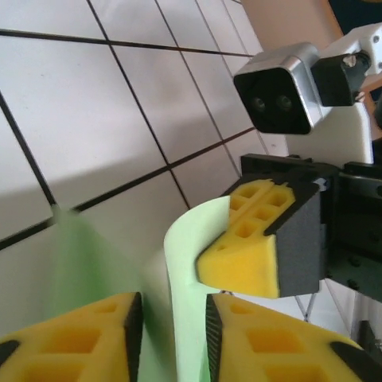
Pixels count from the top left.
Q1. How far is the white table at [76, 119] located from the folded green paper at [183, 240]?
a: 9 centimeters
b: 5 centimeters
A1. a

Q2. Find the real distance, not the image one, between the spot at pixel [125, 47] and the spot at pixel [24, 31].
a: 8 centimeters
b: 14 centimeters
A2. a

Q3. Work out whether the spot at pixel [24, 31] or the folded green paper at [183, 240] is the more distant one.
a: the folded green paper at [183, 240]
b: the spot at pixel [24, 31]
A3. b

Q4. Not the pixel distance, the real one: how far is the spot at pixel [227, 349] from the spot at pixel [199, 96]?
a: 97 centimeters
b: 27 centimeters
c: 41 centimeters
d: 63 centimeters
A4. b

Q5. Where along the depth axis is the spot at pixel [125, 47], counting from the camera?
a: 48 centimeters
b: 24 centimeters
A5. b

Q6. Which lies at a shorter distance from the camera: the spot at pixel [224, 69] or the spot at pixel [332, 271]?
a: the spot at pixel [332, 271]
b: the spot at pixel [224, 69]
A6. a

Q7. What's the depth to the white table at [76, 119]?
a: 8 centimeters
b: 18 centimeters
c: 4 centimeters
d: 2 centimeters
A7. b

